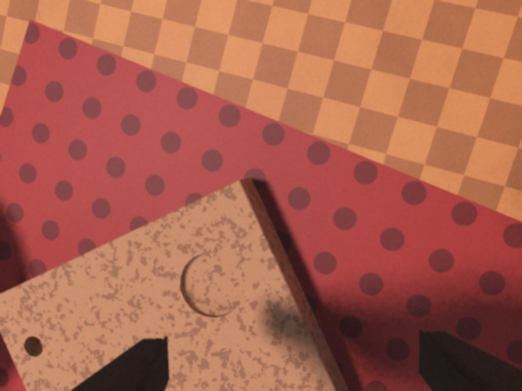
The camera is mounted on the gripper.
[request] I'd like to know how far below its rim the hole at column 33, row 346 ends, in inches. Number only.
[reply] 0.3
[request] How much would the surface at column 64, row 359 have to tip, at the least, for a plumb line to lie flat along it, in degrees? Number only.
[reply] 90
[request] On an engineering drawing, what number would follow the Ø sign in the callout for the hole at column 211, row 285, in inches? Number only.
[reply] 1.1
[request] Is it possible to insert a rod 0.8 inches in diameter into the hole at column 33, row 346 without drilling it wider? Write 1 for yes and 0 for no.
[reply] 0
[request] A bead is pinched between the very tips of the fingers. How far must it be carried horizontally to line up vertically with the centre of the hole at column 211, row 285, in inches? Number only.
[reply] 1.7
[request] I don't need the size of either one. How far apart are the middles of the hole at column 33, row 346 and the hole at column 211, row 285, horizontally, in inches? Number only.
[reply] 3.8
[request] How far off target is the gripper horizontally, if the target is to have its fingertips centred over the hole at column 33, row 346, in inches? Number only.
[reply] 5.4
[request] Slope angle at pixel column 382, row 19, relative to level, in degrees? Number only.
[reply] 0
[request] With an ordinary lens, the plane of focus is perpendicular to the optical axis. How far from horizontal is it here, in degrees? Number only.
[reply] 13
